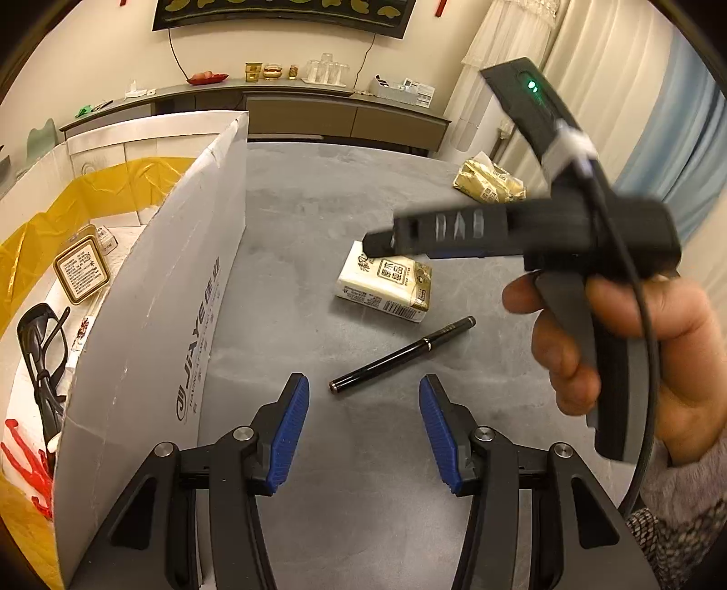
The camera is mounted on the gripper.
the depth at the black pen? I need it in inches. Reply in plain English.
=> That's 7.3 in.
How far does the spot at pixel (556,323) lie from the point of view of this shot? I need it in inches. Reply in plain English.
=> The spot at pixel (556,323) sits about 3.7 in away.
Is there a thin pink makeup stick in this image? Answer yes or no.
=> no
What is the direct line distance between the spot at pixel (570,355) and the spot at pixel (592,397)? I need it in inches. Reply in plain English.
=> approx 0.8 in
